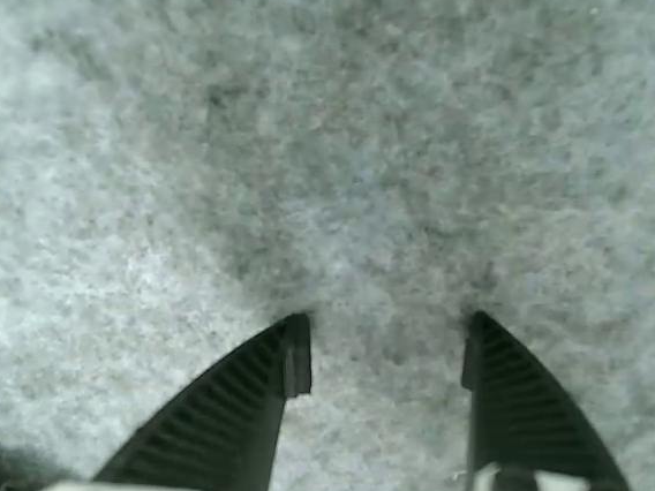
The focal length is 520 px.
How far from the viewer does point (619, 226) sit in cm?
12.4

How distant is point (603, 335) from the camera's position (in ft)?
0.468

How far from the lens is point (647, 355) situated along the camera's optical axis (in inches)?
5.78

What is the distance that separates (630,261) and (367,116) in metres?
0.076

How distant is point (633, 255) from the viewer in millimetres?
129

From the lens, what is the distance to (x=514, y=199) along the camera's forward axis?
121 mm

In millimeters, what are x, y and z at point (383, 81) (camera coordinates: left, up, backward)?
(-11, 33, -107)

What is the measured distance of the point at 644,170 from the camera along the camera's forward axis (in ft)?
0.384

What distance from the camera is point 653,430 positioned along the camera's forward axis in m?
0.164

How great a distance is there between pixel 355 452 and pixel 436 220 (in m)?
0.083

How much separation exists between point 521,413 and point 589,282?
0.055 m

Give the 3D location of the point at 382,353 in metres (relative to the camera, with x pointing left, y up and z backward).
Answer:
(-0.015, -0.030, -0.144)

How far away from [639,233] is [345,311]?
7.4 centimetres

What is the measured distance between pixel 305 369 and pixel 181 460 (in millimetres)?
42

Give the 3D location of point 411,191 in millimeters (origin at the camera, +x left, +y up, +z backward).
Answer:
(-19, 12, -119)

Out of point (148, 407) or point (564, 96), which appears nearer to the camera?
point (564, 96)

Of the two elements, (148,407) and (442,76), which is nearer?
(442,76)

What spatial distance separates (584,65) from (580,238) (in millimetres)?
41

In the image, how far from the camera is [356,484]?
173mm

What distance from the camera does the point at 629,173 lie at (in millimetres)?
117
